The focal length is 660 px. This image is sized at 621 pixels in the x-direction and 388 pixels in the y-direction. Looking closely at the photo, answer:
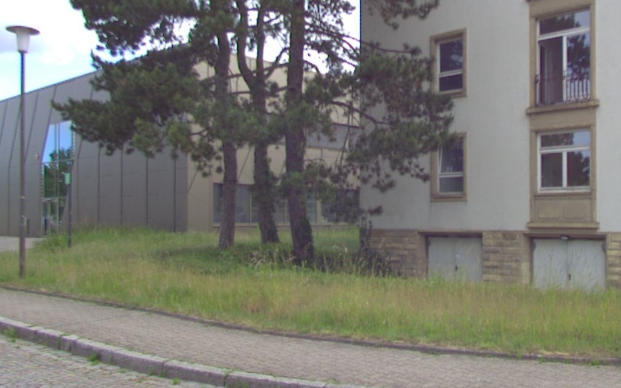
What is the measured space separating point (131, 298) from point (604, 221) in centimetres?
1335

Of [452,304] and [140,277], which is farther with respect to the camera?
[140,277]

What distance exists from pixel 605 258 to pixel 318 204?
863cm

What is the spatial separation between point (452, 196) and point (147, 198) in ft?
65.3

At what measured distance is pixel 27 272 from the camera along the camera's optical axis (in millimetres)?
15195

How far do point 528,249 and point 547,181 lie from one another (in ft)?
8.79

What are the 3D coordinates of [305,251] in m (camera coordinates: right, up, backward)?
(-0.11, -1.89, -22.26)

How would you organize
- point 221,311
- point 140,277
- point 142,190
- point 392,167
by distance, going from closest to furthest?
1. point 221,311
2. point 140,277
3. point 392,167
4. point 142,190

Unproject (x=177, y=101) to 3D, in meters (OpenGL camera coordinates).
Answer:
(-3.19, 2.21, -16.68)

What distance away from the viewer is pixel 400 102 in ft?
56.6

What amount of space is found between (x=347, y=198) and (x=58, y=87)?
3237 centimetres

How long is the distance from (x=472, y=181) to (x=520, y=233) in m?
2.41

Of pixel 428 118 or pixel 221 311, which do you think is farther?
pixel 428 118

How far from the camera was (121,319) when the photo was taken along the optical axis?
9.74 m

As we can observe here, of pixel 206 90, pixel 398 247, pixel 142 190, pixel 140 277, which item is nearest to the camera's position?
pixel 140 277

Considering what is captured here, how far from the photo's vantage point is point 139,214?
3737 cm

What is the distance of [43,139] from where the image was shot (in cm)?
4634

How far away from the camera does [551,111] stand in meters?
19.3

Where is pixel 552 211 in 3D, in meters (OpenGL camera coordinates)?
(7.39, -0.52, -19.25)

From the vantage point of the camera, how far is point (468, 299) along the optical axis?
29.1 feet

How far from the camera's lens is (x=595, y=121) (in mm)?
18360

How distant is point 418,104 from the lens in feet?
62.4
